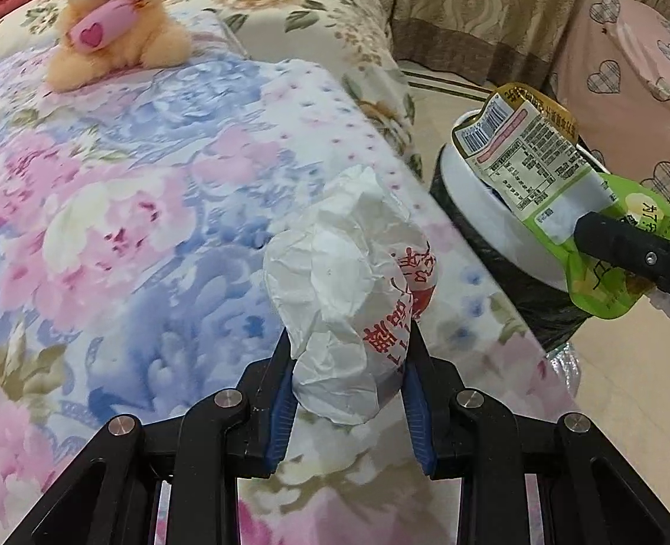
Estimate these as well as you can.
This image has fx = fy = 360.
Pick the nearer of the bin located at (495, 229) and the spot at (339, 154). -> The bin located at (495, 229).
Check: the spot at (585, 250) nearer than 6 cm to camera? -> No.
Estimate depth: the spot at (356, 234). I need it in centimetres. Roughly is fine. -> Roughly 9 cm.
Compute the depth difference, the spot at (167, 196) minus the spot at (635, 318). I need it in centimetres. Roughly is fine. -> Roughly -61 cm.
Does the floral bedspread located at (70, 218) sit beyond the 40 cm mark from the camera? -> No.
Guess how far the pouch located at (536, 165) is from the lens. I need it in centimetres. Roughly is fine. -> Roughly 14 cm.
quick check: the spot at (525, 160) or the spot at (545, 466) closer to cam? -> The spot at (545, 466).
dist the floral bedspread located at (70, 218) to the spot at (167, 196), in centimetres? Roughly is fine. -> Roughly 8 cm.
